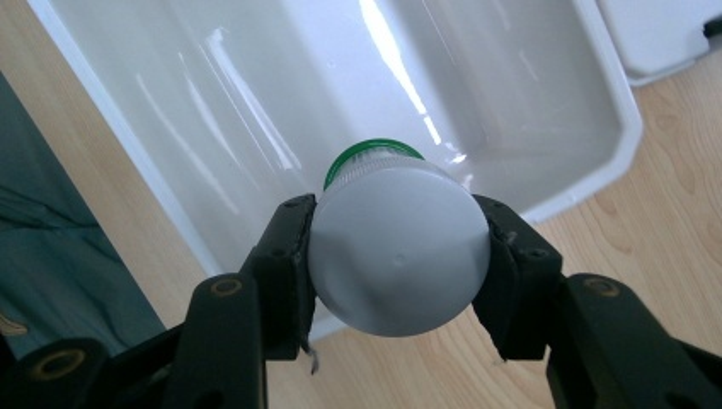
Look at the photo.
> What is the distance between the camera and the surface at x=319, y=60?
255mm.
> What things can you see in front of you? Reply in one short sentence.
I can see a round white-grey object with a green rim held in my gripper, a white plastic tray, a wooden table and some dark green fabric.
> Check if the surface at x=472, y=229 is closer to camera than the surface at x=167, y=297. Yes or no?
Yes.
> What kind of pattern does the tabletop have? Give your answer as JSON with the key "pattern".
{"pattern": "wood grain"}
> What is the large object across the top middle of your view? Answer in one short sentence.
It is a shiny white plastic tray.
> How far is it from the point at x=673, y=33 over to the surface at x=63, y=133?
423mm.
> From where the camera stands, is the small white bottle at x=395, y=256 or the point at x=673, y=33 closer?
The small white bottle.
